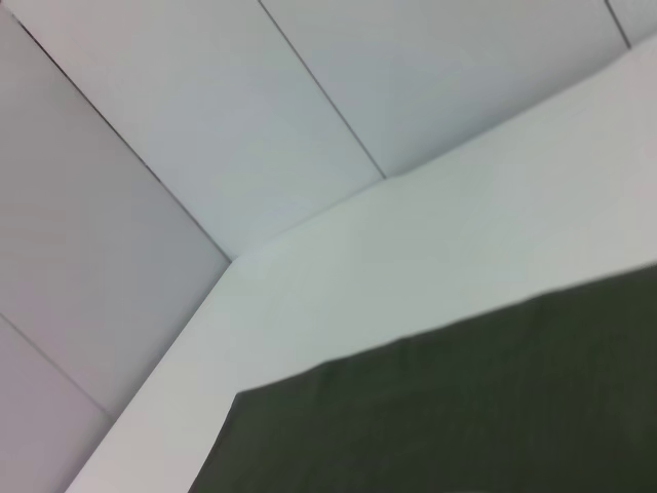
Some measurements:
- Depth to the surface at (387, 276), please.
A: 7 inches B: 30 inches C: 63 inches D: 14 inches
- B: 30 inches
- Depth to the surface at (119, 175), please.
A: 27 inches B: 46 inches
- B: 46 inches
- Depth to the surface at (386, 464), please.
A: 19 inches B: 7 inches C: 12 inches D: 32 inches
- A: 19 inches
- Depth to the surface at (531, 364), please.
A: 19 inches B: 7 inches C: 11 inches D: 31 inches
- A: 19 inches
- Depth to the surface at (353, 99), please.
A: 18 inches B: 39 inches
- B: 39 inches
